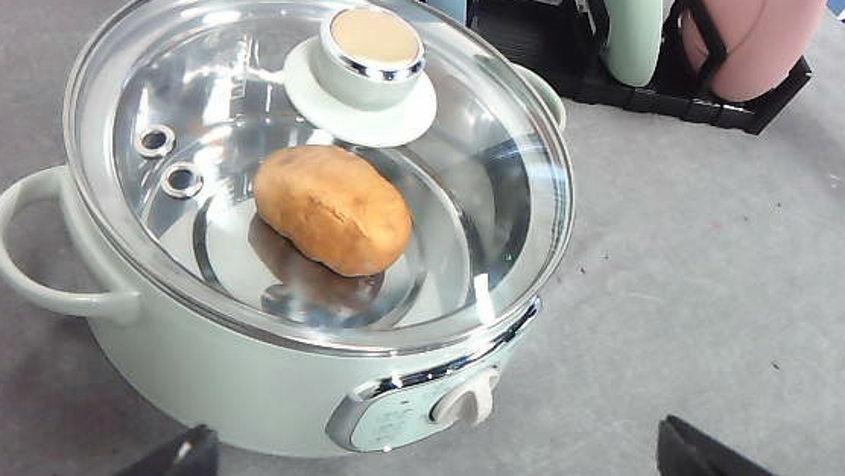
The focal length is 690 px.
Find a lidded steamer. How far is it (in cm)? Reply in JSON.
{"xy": [269, 367], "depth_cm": 28.3}
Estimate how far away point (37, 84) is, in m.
0.474
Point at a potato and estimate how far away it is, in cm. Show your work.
Position in the image: (333, 210)
Opposite edges: (273, 154), (396, 262)
Size in the image = √((396 - 273)² + (262 - 154)²) = 164 px
Actual size ≈ 9.1 cm
Depth = focal length · actual size / size in the image = 690 · 9.1 / 164 = 38.3 cm
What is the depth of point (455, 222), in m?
0.457
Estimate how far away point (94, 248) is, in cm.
28.4
